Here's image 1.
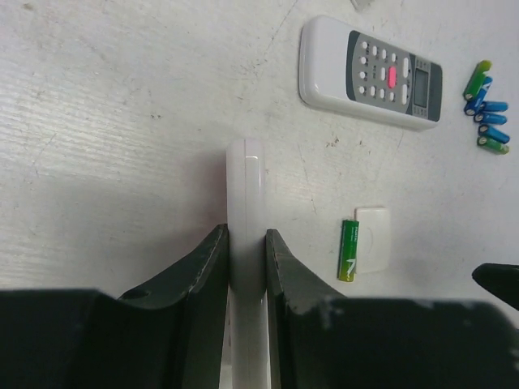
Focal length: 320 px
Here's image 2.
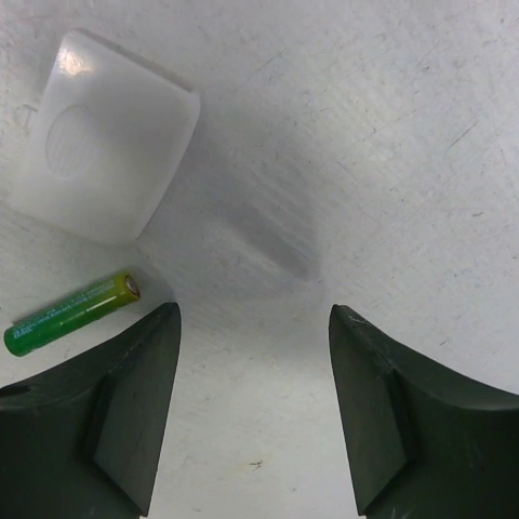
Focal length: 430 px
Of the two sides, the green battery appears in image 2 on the left.
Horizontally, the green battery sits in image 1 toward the right.
